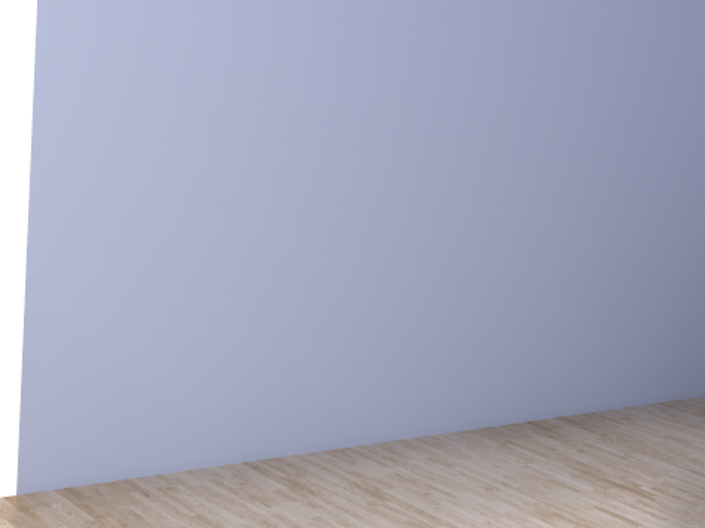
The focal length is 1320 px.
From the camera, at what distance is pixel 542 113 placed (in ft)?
16.3

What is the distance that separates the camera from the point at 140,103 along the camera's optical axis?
396 cm

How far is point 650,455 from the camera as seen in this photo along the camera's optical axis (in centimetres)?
489

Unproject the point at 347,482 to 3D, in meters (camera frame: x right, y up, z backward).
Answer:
(-0.02, -0.71, -4.30)

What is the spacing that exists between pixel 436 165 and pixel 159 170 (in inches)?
43.5

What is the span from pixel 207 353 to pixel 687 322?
2459 mm

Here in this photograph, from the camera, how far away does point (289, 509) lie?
157 inches

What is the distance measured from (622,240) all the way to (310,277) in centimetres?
157

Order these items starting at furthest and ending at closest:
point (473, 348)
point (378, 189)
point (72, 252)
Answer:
1. point (473, 348)
2. point (378, 189)
3. point (72, 252)

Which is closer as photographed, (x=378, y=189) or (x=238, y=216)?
(x=238, y=216)

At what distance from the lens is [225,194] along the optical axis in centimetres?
419

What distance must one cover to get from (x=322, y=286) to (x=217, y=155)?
0.62m

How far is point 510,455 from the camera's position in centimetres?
475

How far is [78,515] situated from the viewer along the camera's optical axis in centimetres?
381

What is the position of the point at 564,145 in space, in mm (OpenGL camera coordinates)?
(820, 460, -5082)

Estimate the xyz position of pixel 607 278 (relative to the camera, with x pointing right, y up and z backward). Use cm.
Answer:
(105, -6, -538)

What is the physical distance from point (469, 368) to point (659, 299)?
1105mm

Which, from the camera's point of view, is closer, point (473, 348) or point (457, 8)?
point (457, 8)

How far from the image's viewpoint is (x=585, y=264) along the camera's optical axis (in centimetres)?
528

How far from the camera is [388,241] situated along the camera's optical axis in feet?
15.2

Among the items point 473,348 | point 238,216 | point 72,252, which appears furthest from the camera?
point 473,348

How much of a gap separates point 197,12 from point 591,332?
2232mm
